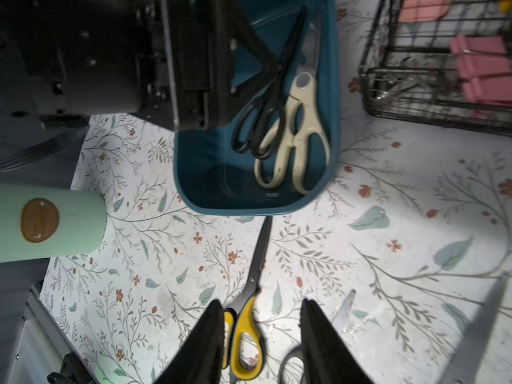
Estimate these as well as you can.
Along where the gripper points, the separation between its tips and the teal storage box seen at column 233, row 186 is 6.8 inches.
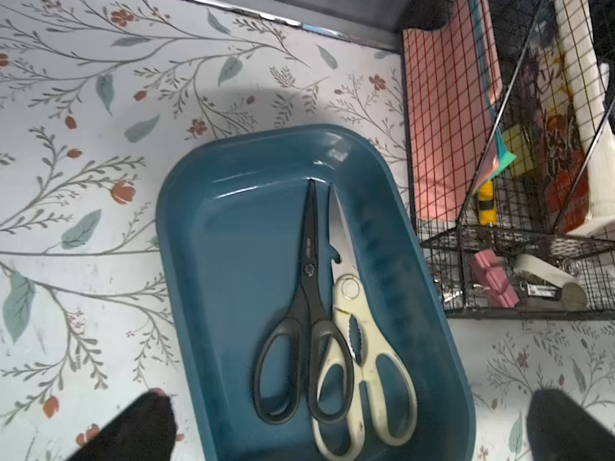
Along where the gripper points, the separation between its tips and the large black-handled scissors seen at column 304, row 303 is 6.4 inches.
